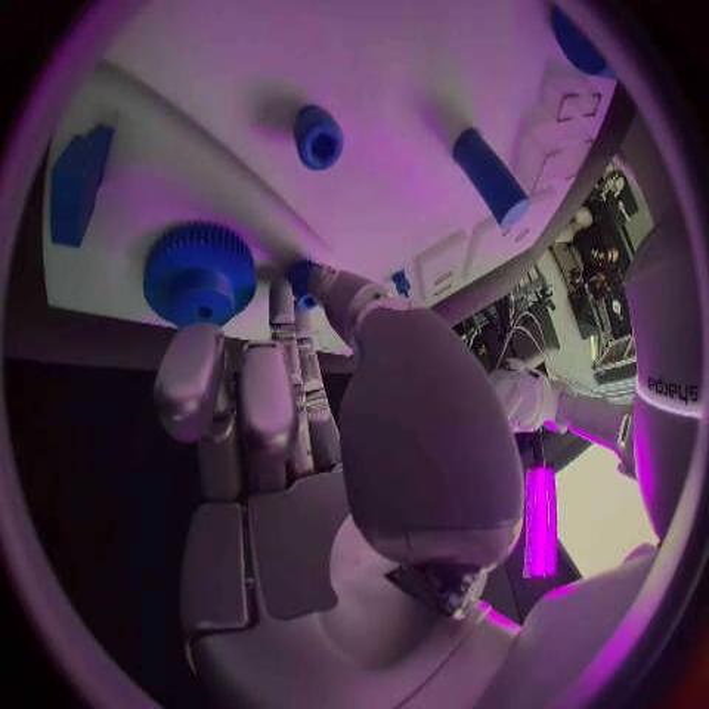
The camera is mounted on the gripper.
> Tell me the distance from the viewpoint to the blue cylindrical rod at (489, 173). Answer in mm.
55 mm
> Tell me the distance from the viewpoint to the spot at (406, 265). Answer in mm.
174 mm
> Tell me the distance from the viewpoint to the blue toothed gear wheel at (198, 271). Answer in mm.
72 mm
> Tell me the distance from the viewpoint to the spot at (219, 262). Answer in mm.
77 mm
> Tell me the distance from the viewpoint to the spot at (488, 214). Answer in mm.
138 mm
